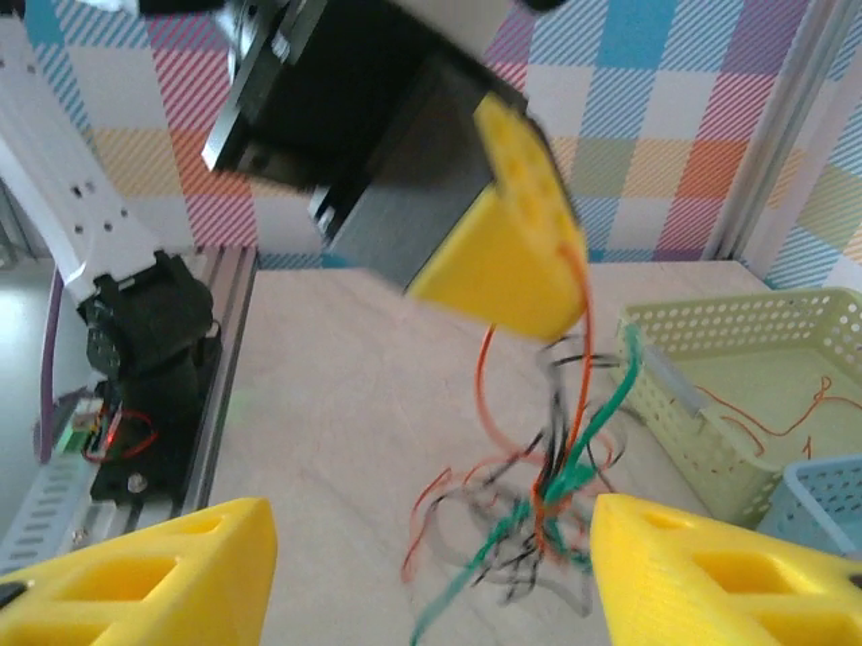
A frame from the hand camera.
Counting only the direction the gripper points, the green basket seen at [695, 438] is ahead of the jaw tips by 27.8 centimetres.
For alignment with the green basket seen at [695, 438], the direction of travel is right.
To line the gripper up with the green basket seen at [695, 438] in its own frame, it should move 21.9 centimetres to the right and 20.1 centimetres down.
